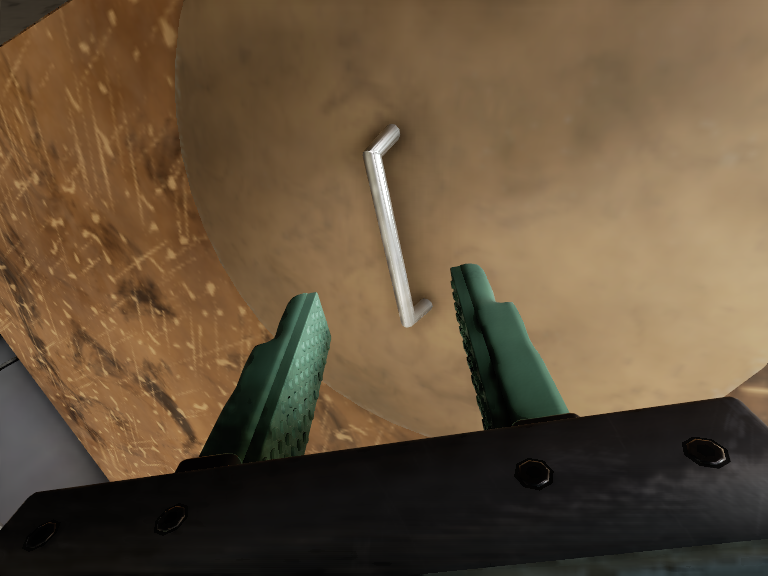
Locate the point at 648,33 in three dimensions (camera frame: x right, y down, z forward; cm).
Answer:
(8.6, -8.2, 14.0)

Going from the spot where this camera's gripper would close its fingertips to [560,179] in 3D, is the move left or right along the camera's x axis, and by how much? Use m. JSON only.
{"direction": "right", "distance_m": 0.068}

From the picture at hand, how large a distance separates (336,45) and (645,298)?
6.63 inches

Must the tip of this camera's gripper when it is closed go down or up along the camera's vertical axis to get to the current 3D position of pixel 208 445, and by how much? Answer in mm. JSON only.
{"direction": "down", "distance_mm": 28}

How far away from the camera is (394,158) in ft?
0.644

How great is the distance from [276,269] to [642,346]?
0.203m

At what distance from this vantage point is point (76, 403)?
681mm

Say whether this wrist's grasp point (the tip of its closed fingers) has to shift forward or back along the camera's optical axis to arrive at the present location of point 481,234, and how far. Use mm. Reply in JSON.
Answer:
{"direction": "forward", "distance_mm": 43}

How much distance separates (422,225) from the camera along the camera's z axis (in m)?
0.206

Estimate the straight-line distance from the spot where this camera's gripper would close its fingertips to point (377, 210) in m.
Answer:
0.051

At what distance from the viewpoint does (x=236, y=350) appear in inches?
15.75

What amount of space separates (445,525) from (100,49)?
364 millimetres

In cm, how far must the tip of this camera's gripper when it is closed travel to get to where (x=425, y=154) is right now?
7.5

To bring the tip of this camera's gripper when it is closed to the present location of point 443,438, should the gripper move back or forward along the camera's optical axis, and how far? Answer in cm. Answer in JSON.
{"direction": "back", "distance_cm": 8.9}

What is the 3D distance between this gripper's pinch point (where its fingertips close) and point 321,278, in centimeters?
11.1

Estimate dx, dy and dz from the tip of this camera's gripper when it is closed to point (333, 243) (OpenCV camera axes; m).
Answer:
(-0.029, -0.030, 0.085)

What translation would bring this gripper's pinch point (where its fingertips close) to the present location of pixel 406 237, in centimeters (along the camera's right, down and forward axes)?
(1.0, -3.1, 6.1)

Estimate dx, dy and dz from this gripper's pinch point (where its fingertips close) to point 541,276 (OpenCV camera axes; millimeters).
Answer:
(69, -11, 41)

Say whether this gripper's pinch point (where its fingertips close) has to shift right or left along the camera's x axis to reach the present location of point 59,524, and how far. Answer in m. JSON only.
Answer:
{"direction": "left", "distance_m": 0.050}

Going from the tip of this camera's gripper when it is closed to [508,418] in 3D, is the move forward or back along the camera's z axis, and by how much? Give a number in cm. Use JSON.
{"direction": "back", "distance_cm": 7.1}
